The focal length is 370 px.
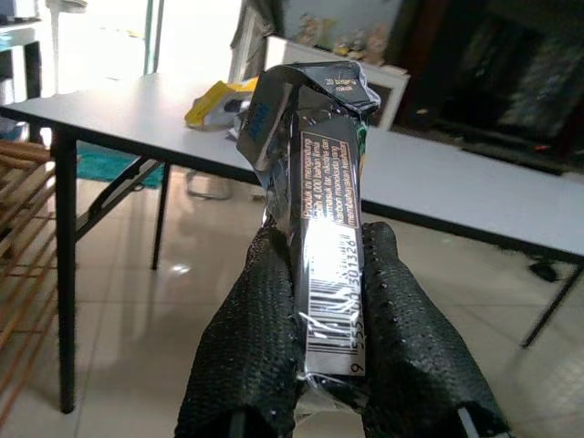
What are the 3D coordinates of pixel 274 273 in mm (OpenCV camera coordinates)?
(-4, 11, 69)

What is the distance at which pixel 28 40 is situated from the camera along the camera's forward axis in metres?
1.29

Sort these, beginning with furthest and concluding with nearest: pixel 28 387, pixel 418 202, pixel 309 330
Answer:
pixel 28 387 > pixel 418 202 > pixel 309 330

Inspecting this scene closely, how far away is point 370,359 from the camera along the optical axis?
2.40 inches

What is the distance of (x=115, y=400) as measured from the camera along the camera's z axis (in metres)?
0.89

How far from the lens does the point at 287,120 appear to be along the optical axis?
97mm

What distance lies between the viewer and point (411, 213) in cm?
57.3

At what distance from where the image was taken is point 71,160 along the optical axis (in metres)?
0.58

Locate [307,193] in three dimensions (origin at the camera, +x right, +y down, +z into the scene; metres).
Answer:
(0.003, -0.005, 0.082)

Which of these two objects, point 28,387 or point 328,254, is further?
point 28,387

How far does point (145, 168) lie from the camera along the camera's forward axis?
28.44 inches

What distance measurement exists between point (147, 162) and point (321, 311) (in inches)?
28.33

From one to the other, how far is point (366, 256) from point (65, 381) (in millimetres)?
951

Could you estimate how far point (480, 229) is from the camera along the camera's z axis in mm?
583

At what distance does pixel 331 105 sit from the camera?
0.315 ft

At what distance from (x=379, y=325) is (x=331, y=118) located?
57mm

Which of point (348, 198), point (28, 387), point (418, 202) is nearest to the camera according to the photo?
point (348, 198)

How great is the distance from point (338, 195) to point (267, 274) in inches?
1.02

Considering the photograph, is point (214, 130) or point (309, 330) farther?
point (214, 130)

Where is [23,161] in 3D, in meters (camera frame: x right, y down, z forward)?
(-0.633, -0.123, 0.854)

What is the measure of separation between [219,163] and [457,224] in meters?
0.38

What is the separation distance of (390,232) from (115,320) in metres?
1.19

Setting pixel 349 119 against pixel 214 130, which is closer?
pixel 349 119
